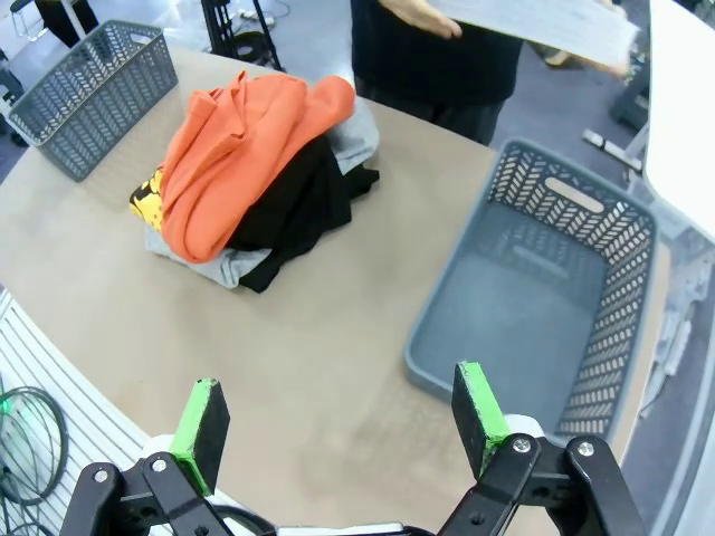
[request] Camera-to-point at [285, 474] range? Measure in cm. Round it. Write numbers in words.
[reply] forty-two centimetres
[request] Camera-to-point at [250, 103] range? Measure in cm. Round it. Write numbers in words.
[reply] forty-four centimetres
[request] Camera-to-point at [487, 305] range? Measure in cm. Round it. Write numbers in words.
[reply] forty-nine centimetres
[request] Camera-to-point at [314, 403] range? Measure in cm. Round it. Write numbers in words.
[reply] forty-five centimetres
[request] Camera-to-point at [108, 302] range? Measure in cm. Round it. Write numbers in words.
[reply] fifty-one centimetres
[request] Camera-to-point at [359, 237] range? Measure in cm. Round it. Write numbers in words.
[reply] fifty-three centimetres
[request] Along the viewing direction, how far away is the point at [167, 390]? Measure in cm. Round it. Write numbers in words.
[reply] forty-six centimetres
